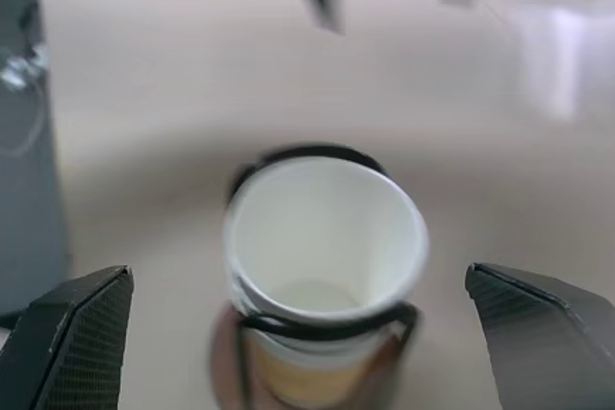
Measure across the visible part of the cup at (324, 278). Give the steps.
Actual span ≈ 7.1 cm
Opposite edges: (224, 230), (397, 313)
Span in pixels = √((397 - 224)² + (313 - 230)²) = 192 px
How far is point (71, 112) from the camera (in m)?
0.438
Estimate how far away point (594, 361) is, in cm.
6.7
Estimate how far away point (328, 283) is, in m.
0.249
